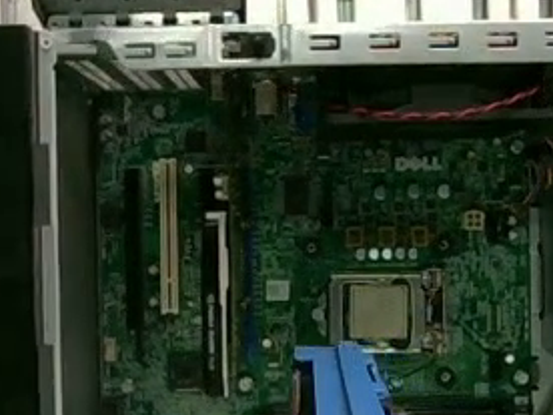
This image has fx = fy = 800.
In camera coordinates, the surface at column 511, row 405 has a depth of 44.0 cm.
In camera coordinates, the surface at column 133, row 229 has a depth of 44.6 cm.
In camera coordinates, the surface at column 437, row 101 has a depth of 30.3 cm.
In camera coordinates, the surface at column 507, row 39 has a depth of 29.1 cm.
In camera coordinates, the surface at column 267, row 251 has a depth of 44.7 cm.
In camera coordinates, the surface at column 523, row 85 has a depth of 30.9 cm.
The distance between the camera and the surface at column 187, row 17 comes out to 33.9 cm.
